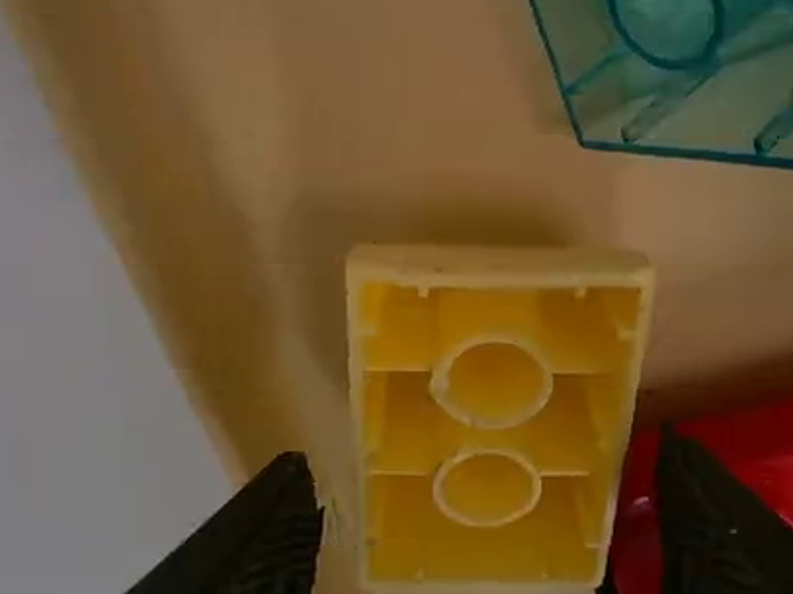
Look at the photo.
Looking at this photo, what's the depth of the yellow brick at pixel column 495, row 512?
92 mm
Any idea how wide the yellow brick at pixel column 495, row 512 is?
32 mm
How far does the camera sit from the translucent teal brick at pixel column 680, row 8?
74 mm
